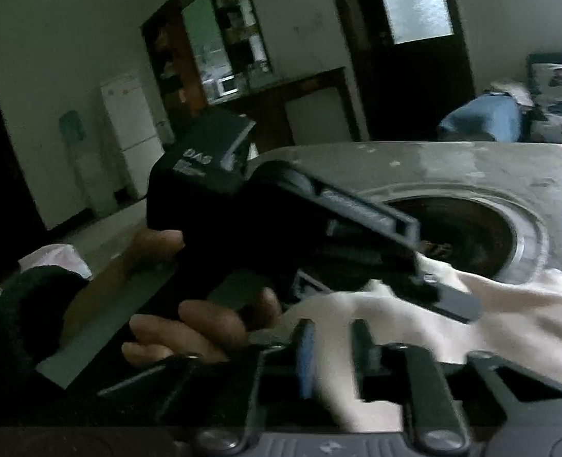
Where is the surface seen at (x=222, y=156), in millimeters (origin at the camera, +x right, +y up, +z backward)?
(-33, 40, -206)

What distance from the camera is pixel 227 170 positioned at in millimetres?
199

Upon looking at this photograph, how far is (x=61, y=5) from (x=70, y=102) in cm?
123.1

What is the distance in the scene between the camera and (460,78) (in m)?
2.048

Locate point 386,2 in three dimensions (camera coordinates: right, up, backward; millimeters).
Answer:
(713, 1655, -2349)

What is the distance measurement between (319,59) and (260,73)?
48.4cm

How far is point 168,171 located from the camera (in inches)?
7.47

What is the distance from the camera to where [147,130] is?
13.320ft

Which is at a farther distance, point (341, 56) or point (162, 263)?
point (341, 56)

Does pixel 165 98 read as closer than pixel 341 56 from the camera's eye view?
No

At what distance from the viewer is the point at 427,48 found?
86.55 inches

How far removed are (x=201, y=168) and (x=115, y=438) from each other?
158 millimetres

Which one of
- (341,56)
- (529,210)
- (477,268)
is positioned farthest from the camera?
(341,56)

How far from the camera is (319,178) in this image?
17.8 cm

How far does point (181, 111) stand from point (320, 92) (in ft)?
7.643

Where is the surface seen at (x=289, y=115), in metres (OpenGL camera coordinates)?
(0.054, 0.943, -3.097)

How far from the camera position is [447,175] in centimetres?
51.1

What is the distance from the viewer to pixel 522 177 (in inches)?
16.78

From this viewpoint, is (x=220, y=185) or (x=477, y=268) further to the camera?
(x=477, y=268)

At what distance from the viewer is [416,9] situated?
90.78 inches

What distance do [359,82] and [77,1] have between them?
11.833ft

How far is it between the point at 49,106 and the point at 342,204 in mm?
4645

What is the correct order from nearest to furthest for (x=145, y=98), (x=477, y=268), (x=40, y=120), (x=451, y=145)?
(x=477, y=268)
(x=451, y=145)
(x=40, y=120)
(x=145, y=98)
